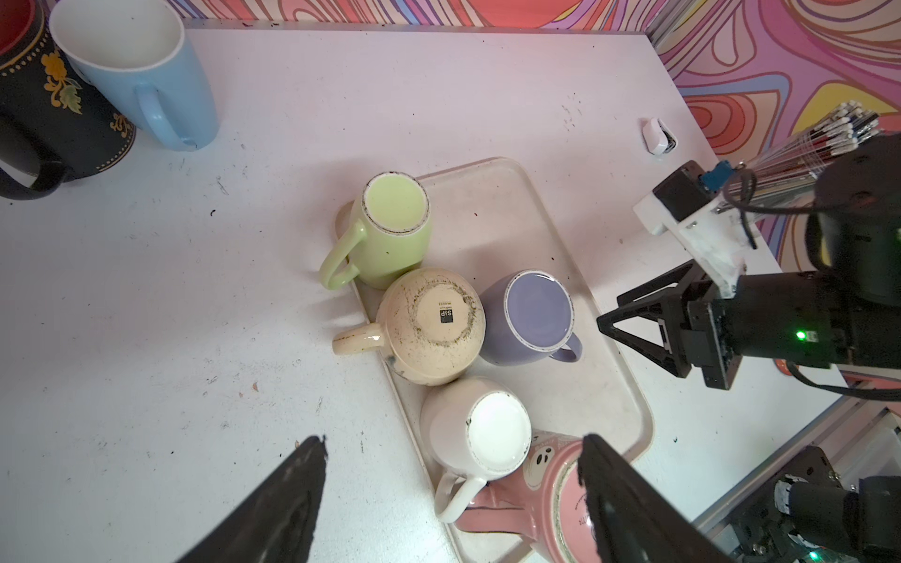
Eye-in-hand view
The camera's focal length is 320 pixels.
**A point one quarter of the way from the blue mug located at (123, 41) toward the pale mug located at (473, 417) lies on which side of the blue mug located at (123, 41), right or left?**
Right

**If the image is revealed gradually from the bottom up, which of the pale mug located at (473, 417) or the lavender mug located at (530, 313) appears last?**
The lavender mug

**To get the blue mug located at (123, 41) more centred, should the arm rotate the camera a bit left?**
Yes

